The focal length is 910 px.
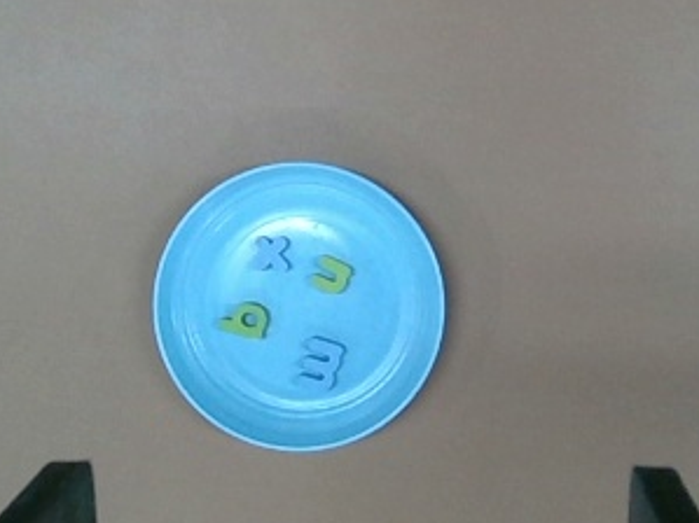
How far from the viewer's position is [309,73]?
637mm

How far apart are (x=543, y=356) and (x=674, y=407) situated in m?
0.102

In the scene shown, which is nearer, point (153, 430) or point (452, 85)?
point (452, 85)

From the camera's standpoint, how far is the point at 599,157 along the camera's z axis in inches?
24.84

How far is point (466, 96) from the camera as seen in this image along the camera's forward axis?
0.632 m

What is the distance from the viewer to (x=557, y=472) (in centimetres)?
65.8

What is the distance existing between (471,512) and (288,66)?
345 mm

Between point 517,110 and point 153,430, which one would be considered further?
point 153,430

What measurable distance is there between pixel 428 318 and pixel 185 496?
0.715 ft

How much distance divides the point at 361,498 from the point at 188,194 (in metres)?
0.250

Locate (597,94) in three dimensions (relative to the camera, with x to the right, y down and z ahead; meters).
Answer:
(0.177, -0.119, 0.626)

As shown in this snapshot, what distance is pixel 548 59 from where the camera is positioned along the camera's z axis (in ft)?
2.052

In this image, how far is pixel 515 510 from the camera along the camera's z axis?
0.663 meters

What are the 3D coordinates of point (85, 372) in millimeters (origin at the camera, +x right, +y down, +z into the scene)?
(-187, 77, 671)

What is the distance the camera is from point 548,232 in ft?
2.096

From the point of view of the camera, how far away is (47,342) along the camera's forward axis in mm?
670

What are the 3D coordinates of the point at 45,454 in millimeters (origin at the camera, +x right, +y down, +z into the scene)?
(-215, 136, 679)

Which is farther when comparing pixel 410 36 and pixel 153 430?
pixel 153 430

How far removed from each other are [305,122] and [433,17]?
118 millimetres

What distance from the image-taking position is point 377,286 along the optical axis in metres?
0.646
